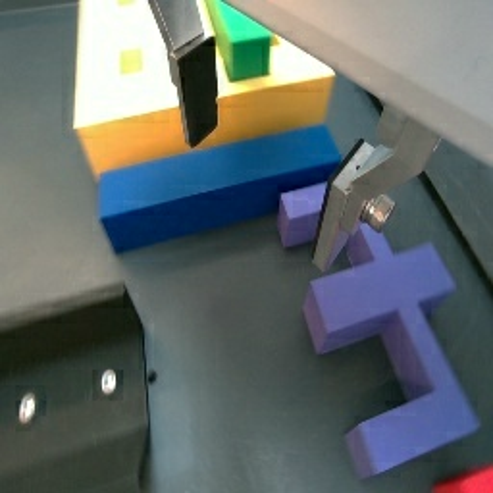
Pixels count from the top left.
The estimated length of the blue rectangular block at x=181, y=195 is 19.3 centimeters.
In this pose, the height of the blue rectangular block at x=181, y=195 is 3.6 centimeters.
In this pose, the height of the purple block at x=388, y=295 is 3.1 centimeters.
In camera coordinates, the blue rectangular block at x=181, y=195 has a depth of 23.4 centimeters.
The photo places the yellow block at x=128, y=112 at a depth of 25.1 centimeters.
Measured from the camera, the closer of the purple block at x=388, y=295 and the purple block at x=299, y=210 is the purple block at x=388, y=295.
